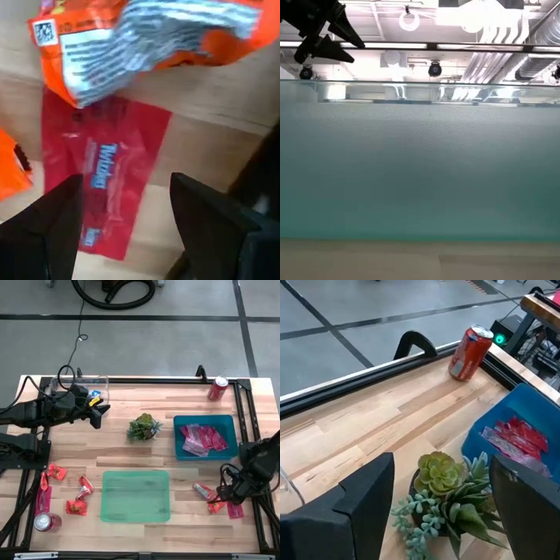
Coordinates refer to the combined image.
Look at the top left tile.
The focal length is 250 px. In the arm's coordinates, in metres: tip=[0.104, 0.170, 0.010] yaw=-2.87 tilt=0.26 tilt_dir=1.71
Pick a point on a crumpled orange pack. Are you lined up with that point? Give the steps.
Crumpled orange pack: at (164, 35)
Going straight down, the gripper lands at: (129, 155)
Gap right in the picture ≈ 0.007 m
Gap up in the picture ≈ 0.059 m
Picture right, in the arm's axes = (cos(yaw), sin(yaw)) = (cos(-2.87), sin(-2.87)) = (-0.963, -0.268)
Picture up, in the arm's axes = (-sin(yaw), cos(yaw)) = (0.268, -0.963)
Move = gap right · picture right + gap up · picture up = 0.007 · (-0.963, -0.268) + 0.059 · (0.268, -0.963) = (0.009, -0.059) m
Target = tip + move = (0.104, 0.170) + (0.009, -0.059) = (0.113, 0.111) m
Length of the move = √(0.009² + (-0.059)²) = 0.060 m
Lined up (within 0.02 m)? 0.060 ≥ 0.02, so no
